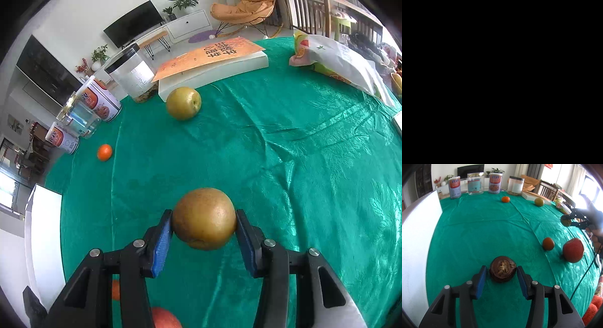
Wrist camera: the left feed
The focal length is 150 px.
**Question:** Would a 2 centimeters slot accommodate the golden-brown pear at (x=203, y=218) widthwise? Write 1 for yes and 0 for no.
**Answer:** 0

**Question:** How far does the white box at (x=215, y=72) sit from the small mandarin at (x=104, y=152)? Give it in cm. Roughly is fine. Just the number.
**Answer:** 24

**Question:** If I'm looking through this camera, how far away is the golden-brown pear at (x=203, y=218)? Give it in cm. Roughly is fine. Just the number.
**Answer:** 9

